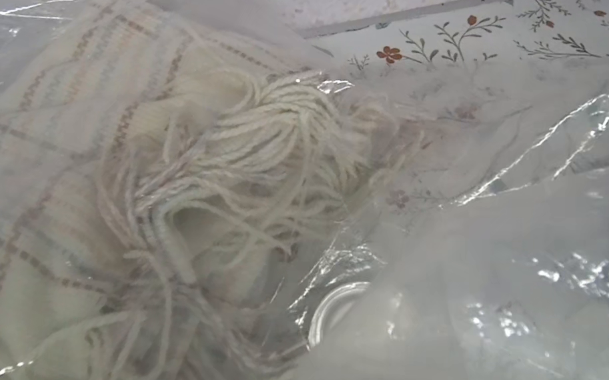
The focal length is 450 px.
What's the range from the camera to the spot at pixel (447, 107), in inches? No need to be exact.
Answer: Roughly 13 inches.
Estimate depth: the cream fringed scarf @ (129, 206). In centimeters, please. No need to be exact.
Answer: 24 centimeters.
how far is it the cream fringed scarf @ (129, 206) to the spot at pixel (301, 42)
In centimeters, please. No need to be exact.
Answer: ~20 centimeters
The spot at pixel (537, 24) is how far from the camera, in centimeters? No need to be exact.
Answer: The depth is 38 centimeters.
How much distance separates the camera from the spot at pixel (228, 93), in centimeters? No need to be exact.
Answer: The spot at pixel (228, 93) sits about 29 centimeters away.
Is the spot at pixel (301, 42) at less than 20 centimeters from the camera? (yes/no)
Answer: no
